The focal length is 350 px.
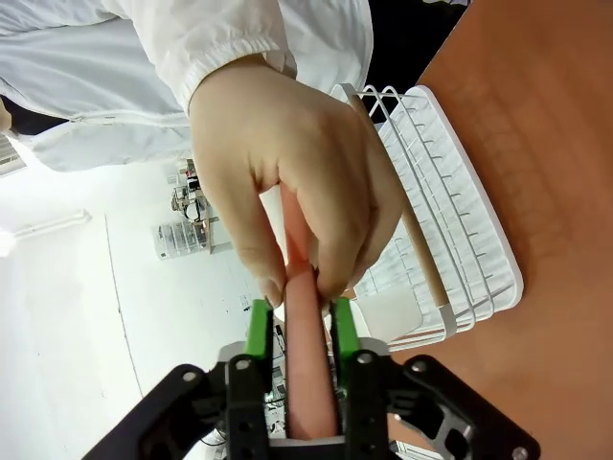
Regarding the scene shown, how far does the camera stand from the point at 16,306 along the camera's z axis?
3750 mm

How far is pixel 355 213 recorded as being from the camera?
0.17 metres

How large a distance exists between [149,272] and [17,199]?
2297 millimetres

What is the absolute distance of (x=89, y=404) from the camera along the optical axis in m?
3.69

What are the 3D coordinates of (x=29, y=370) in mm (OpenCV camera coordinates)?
(-3958, 1905, 3514)

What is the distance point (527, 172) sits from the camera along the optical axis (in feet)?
1.04

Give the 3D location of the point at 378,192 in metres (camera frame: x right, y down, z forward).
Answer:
(0.039, -0.024, 0.184)

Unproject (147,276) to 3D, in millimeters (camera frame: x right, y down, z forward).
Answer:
(-2301, 577, 4634)

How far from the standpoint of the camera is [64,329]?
3.93 meters

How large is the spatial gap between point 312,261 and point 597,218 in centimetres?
28.1

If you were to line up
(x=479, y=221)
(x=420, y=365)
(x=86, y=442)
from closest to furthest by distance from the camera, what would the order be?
(x=420, y=365) < (x=479, y=221) < (x=86, y=442)

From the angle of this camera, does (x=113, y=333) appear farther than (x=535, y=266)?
Yes

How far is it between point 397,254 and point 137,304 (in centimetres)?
470.8

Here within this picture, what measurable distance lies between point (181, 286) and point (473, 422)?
5099 mm

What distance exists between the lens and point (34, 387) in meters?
3.45

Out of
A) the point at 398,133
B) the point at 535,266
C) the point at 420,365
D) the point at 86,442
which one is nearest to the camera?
the point at 420,365

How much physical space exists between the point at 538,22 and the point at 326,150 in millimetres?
292

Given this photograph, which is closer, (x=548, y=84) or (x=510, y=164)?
(x=548, y=84)

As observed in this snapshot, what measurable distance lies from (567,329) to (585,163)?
17.9cm

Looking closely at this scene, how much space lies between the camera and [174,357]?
4.36 metres

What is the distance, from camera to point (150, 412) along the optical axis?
8.0cm

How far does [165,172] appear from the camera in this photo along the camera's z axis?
464.6cm

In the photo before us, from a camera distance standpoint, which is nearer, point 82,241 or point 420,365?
point 420,365
